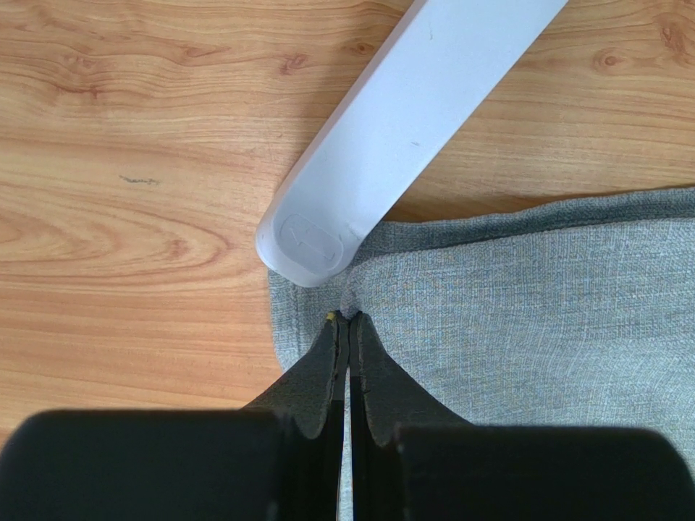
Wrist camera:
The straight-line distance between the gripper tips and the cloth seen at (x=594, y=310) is 9.6 cm.
